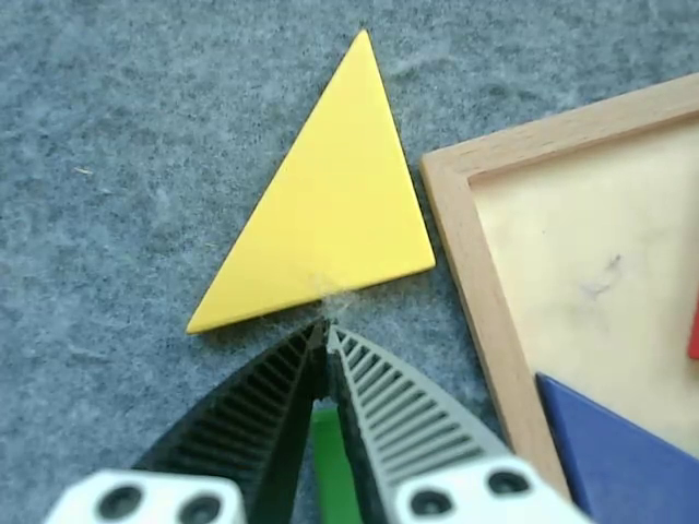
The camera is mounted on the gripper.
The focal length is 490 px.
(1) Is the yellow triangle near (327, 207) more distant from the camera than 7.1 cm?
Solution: yes
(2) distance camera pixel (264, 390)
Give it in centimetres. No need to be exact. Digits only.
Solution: 10
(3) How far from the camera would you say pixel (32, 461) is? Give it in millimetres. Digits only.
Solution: 135
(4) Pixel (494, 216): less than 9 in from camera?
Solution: yes
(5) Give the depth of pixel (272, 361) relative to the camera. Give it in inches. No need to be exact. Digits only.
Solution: 4
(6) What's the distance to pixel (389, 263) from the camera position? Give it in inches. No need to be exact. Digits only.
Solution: 5
